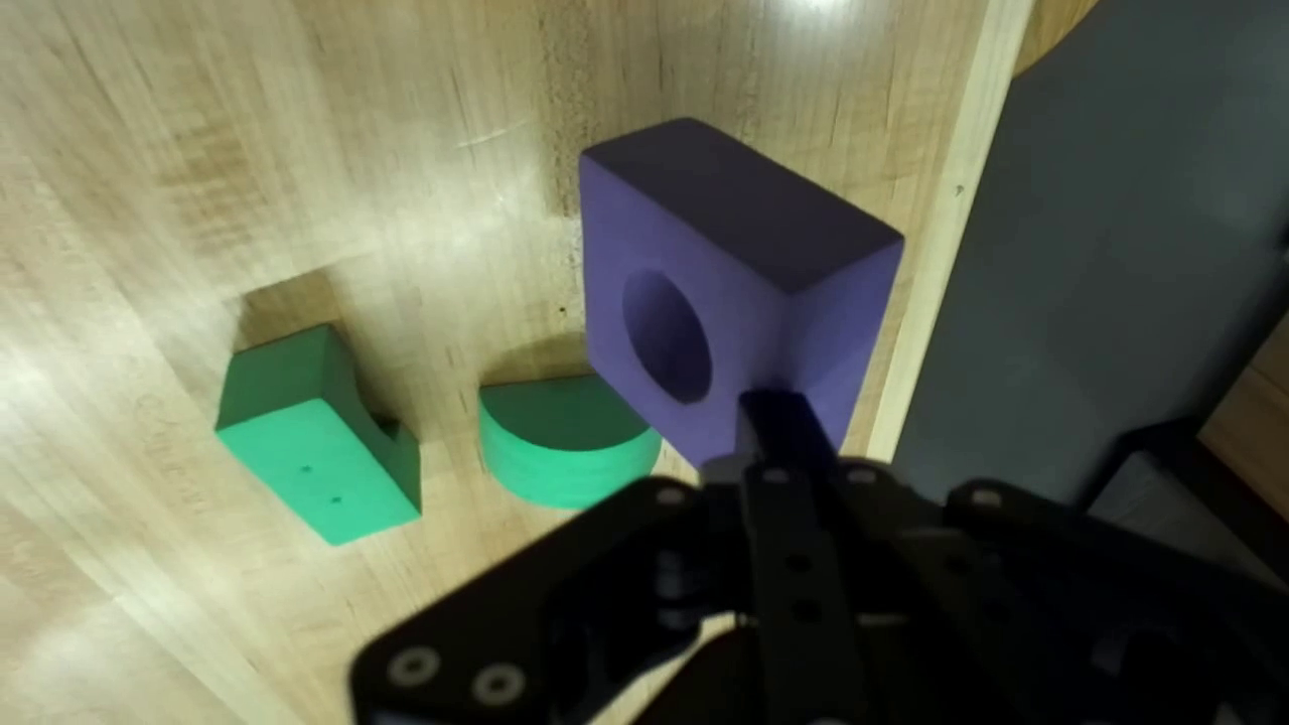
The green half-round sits 0.284 metres from the camera.
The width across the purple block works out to 0.086 metres.
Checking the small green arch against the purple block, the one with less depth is the purple block.
